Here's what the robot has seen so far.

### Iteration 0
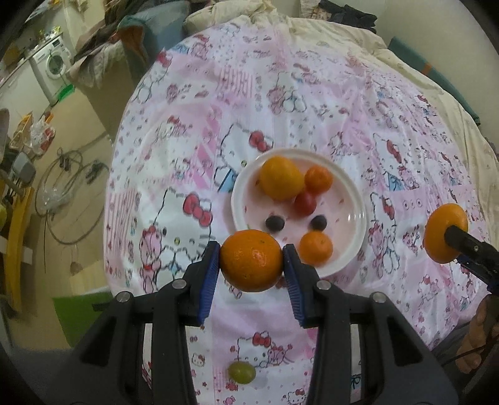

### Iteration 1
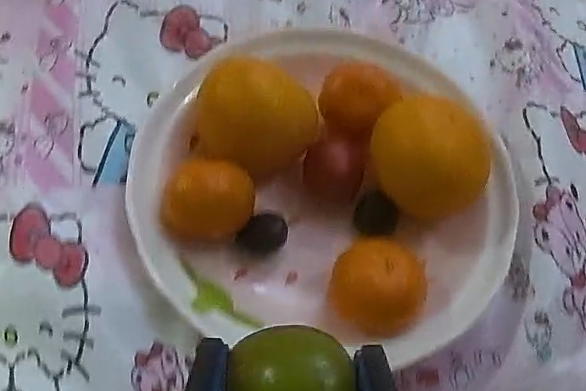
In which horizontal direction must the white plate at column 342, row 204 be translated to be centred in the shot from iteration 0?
left
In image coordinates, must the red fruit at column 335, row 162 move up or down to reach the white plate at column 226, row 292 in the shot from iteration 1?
down
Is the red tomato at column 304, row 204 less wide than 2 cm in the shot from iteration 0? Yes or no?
No.
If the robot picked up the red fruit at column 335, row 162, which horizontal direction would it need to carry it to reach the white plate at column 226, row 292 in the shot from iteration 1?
left
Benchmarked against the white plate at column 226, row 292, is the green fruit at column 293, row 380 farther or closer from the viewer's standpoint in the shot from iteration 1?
closer
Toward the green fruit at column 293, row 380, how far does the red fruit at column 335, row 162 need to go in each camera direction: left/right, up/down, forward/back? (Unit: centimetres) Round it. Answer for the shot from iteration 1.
2 left, 6 down, 15 back
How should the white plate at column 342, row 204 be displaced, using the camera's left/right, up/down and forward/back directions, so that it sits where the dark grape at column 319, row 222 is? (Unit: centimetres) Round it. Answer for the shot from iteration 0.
5 left, 2 down, 3 back
